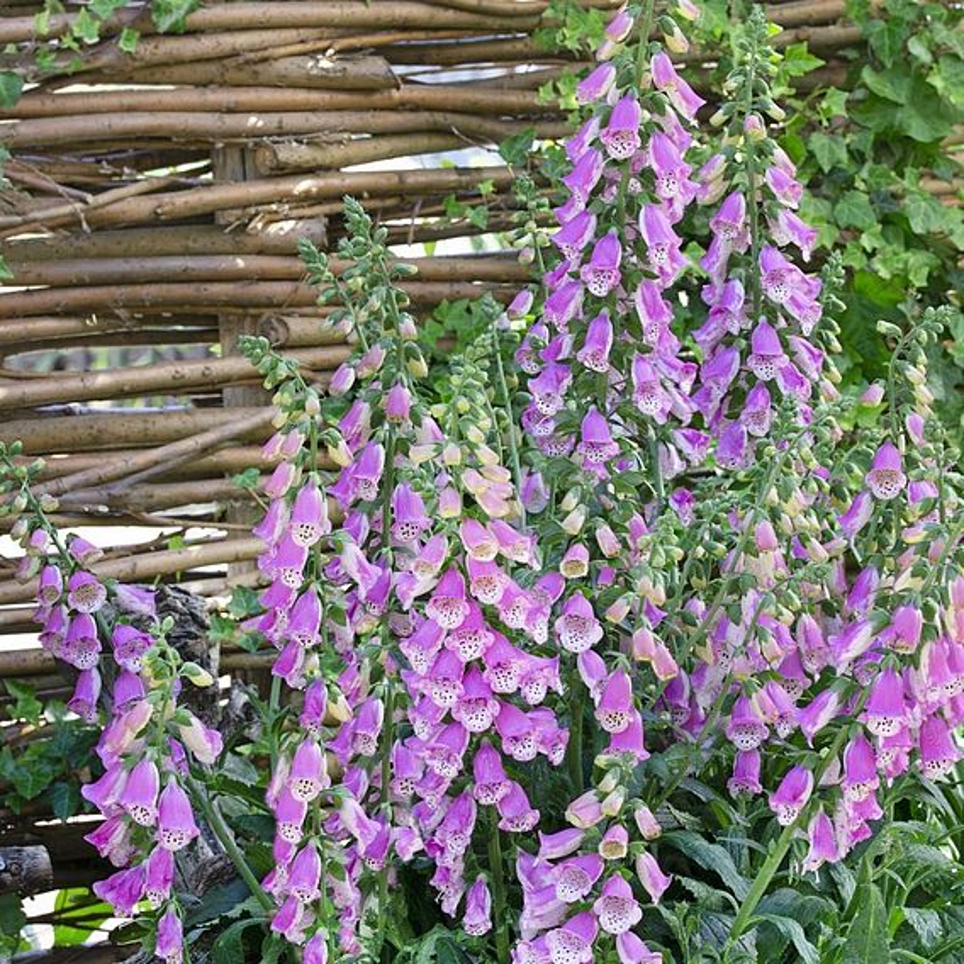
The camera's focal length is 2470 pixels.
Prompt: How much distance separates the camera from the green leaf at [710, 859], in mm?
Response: approximately 1715 mm

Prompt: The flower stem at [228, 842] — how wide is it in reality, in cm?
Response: approximately 1.0 cm

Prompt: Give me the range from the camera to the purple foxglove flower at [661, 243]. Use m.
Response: approximately 1.682 m

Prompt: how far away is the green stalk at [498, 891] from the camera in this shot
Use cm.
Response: approximately 168.2 cm

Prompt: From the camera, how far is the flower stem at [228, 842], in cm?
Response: approximately 169.0 cm

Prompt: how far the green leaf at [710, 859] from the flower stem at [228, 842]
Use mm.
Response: approximately 333 mm

